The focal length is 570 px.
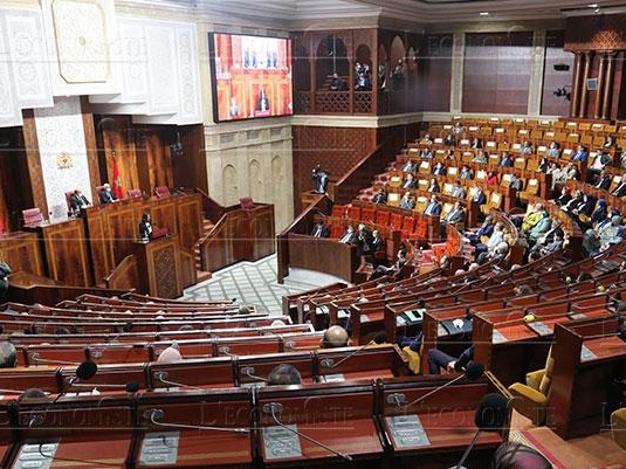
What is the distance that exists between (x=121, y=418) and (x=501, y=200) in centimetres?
924

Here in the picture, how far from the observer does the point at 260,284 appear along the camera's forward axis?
11622 millimetres

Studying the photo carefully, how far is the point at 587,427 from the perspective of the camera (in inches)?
143

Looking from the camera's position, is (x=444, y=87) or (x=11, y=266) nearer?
(x=11, y=266)

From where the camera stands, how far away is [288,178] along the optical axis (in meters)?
15.9

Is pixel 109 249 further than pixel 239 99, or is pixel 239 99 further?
pixel 239 99

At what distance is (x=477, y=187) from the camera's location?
11207mm

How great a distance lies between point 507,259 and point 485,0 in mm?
8304

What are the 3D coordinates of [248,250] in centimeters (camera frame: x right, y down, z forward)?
(-147, 38, 1313)

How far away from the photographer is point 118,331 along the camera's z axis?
567cm

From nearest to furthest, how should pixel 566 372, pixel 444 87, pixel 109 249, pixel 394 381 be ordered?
pixel 394 381 → pixel 566 372 → pixel 109 249 → pixel 444 87

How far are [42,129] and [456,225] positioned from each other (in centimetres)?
781

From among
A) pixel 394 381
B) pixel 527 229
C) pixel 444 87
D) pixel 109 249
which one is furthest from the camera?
pixel 444 87

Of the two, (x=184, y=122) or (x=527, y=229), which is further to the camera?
(x=184, y=122)

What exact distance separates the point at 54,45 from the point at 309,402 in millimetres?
9520

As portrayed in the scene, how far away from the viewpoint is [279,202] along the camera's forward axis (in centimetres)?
1577

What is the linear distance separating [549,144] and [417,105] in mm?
4820

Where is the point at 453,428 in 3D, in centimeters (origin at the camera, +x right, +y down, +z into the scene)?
(70, 96, 279)

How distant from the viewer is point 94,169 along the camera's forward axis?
11.9 m

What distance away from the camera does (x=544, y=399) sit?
368cm

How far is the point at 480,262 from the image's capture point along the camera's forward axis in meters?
7.71

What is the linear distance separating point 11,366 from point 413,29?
1378cm

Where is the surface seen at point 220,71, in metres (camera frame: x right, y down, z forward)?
(-2.08, -3.68, 12.98)
